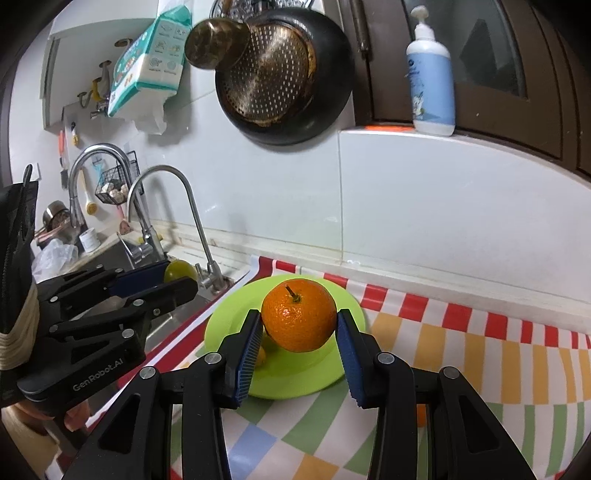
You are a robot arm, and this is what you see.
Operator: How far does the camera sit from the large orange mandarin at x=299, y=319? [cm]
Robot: The estimated depth of the large orange mandarin at x=299, y=319 from the camera is 10.5cm.
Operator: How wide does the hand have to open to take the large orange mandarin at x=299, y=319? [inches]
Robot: To grasp the large orange mandarin at x=299, y=319, the gripper must open about 1.5in.
